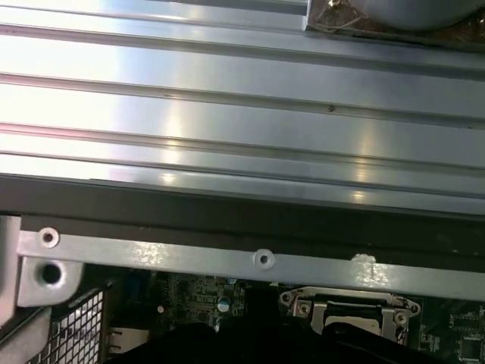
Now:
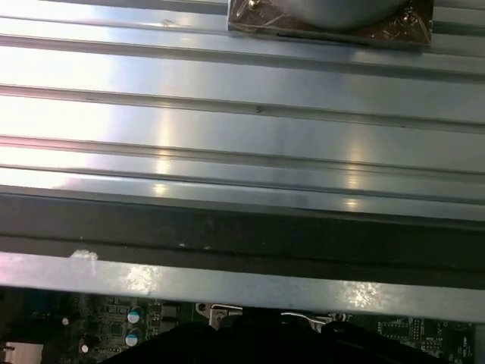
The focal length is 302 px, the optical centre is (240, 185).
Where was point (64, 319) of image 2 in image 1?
[159, 307]
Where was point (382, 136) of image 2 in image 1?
[450, 137]
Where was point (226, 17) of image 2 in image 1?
[304, 17]
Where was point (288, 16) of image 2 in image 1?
[367, 17]
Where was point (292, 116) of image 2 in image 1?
[364, 116]
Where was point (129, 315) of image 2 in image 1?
[220, 305]
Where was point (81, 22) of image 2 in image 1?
[161, 19]
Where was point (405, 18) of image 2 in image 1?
[482, 21]
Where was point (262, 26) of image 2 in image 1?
[341, 27]
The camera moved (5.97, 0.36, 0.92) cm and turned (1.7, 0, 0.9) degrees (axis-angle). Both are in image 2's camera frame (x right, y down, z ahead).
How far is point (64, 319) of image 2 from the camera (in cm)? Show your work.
In image 1: (159, 307)
Lens distortion: small
Without the rotation = (159, 307) rotated by (-1.7, 0, -0.9) degrees = (160, 319)
Disparity in x = 160 - 64 = 96 px
Pixels from centre = 160 - 240 = -80 px
Depth = (focal length * move right - pixels from centre * move ahead) / disparity = (302 * 5.97 - (-80) * 0.92) / 96 = (1802.94 - (-73.6)) / 96 = 1876.54 / 96 = 19.5 cm
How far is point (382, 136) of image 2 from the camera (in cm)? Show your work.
In image 1: (450, 137)
Lens distortion: small
Without the rotation = (450, 137) rotated by (-1.7, 0, -0.9) degrees = (448, 143)
Disparity in x = 448 - 382 = 66 px
Pixels from centre = 448 - 240 = 208 px
Depth = (focal length * move right - pixels from centre * move ahead) / disparity = (302 * 5.97 - 208 * 0.92) / 66 = (1802.94 - 191.36) / 66 = 1611.58 / 66 = 24.4 cm
